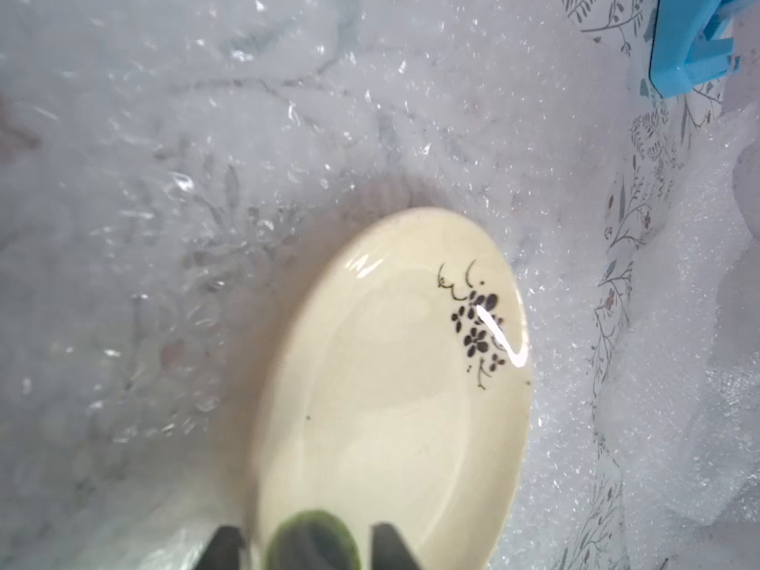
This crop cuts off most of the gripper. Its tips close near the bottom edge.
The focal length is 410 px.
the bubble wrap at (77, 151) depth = 8.2 centimeters
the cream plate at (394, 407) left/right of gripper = right
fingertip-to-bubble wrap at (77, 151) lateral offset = 5.0 centimeters left
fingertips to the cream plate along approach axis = 5.4 centimeters
